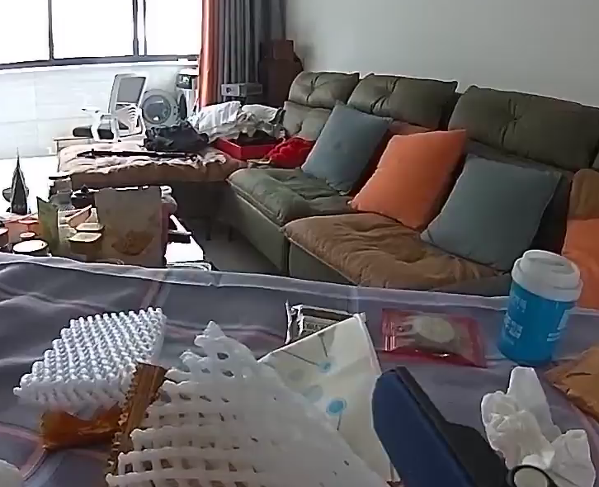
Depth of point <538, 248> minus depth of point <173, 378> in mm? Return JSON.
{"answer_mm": 1252}
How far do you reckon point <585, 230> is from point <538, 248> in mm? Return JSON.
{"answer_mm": 196}
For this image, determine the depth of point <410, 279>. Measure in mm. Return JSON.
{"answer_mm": 1349}
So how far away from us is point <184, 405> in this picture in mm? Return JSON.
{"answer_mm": 184}
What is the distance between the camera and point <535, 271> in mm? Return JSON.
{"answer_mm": 353}
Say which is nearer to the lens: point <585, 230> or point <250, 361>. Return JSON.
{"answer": "point <250, 361>"}
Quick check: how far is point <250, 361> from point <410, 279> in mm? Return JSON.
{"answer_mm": 1204}
